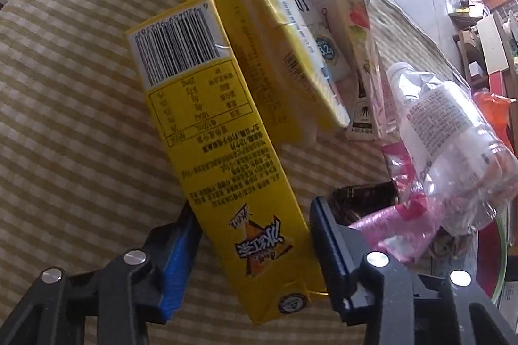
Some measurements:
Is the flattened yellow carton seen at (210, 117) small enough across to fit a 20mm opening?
No.

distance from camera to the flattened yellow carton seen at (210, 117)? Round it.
Approx. 4in.

